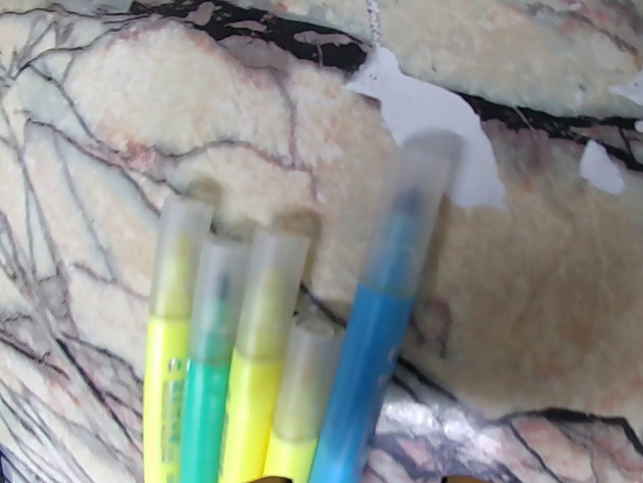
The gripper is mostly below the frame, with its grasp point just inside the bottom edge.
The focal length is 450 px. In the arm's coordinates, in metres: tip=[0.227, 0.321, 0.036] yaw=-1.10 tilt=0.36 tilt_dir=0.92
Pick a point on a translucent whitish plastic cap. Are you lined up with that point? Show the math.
Translucent whitish plastic cap: at (313, 354)
Going straight down, the gripper lands at: (398, 390)
Gap right in the image ≈ -0.022 m
Gap up in the image ≈ 0.014 m
Image right, in the arm's axes = (cos(yaw), sin(yaw)) = (cos(-1.10), sin(-1.10)) = (0.454, -0.891)
Image up, in the arm's axes = (-sin(yaw), cos(yaw)) = (0.891, 0.454)
Move = gap right * image right + gap up * image up = -0.022 * (0.454, -0.891) + 0.014 * (0.891, 0.454) = (0.002, 0.026) m
New position = tip + move = (0.227, 0.321) + (0.002, 0.026) = (0.229, 0.347) m
Length of the move = sqrt(0.002^2 + 0.026^2) = 0.026 m
Lined up (within 0.02 m)? 0.026 >= 0.02, so no
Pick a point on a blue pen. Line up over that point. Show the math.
Blue pen: at (422, 164)
Going straight down, the gripper lands at: (398, 390)
Gap right in the image ≈ 0.005 m
Gap up in the image ≈ 0.063 m
Image right, in the arm's axes = (cos(yaw), sin(yaw)) = (cos(-1.10), sin(-1.10)) = (0.454, -0.891)
Image up, in the arm's axes = (-sin(yaw), cos(yaw)) = (0.891, 0.454)
Move = gap right * image right + gap up * image up = 0.005 * (0.454, -0.891) + 0.063 * (0.891, 0.454) = (0.058, 0.024) m
New position = tip + move = (0.227, 0.321) + (0.058, 0.024) = (0.285, 0.345) m
Length of the move = sqrt(0.058^2 + 0.024^2) = 0.063 m
Lined up to begin with (within 0.02 m)? 0.063 >= 0.02, so no
